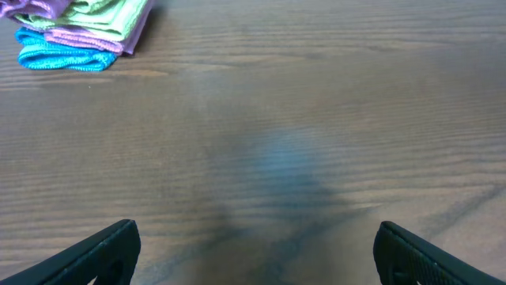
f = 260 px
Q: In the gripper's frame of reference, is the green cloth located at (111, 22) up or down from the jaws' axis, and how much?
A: The gripper's vertical error to the green cloth located at (111, 22), expressed in its own frame, is 7 centimeters up.
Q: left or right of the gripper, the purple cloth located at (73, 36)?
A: Easy: left.
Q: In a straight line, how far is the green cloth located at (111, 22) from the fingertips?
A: The fingertips are 27 centimeters from the green cloth located at (111, 22).
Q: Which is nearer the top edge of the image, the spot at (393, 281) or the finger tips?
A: The finger tips are nearer the top of the image than the spot at (393, 281).
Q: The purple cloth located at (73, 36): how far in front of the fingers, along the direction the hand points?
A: It's 21 centimeters.
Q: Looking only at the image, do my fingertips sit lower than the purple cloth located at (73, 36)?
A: Yes.
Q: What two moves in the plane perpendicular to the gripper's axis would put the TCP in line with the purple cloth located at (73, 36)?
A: Aligning the claw with the purple cloth located at (73, 36) in the tool frame takes 18 centimeters left and 6 centimeters up.
